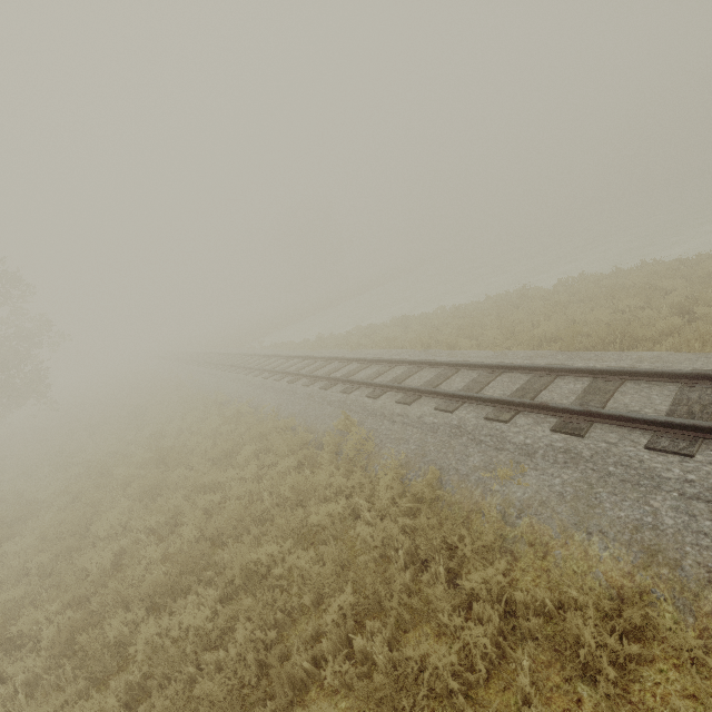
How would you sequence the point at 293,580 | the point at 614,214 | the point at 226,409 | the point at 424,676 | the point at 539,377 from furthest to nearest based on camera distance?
the point at 614,214 > the point at 226,409 > the point at 539,377 > the point at 293,580 > the point at 424,676

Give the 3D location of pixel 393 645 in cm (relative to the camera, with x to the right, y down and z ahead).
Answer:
(42, 328, 403)

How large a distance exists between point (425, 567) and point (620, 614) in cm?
219

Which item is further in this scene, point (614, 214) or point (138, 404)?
point (614, 214)

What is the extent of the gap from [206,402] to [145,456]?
4.31 meters

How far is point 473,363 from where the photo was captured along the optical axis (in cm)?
893

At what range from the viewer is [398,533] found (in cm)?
539

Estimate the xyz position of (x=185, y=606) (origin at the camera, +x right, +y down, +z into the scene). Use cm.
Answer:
(-253, 372, 528)

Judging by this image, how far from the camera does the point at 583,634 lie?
3.17m

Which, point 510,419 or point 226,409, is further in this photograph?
point 226,409

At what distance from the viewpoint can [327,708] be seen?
3.40 meters

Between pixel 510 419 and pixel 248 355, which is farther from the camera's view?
pixel 248 355

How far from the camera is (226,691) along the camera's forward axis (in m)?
3.69

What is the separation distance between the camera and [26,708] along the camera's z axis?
14.4ft

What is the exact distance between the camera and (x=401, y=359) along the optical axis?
11055 mm

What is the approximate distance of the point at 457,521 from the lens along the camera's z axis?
208 inches

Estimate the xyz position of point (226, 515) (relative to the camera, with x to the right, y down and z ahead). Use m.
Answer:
(-2.56, 3.15, 7.03)

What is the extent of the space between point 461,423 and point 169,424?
11920 mm

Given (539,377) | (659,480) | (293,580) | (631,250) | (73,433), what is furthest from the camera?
(631,250)

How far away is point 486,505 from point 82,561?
7.71m
